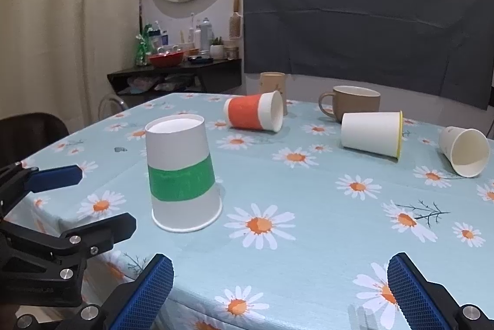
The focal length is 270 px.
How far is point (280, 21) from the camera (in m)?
1.057
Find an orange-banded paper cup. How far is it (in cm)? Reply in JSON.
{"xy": [259, 110], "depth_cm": 42.5}
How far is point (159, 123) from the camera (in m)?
0.221
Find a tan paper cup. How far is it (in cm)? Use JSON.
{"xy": [467, 149], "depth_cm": 33.5}
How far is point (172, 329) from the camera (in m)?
0.208
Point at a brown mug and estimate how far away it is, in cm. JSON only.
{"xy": [348, 98], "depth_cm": 47.5}
